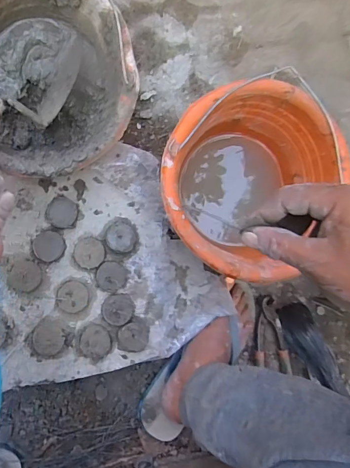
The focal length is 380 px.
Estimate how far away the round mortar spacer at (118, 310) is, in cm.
54.9
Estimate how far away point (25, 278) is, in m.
0.530
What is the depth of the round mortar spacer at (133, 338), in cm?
55.2
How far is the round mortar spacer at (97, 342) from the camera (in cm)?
54.5
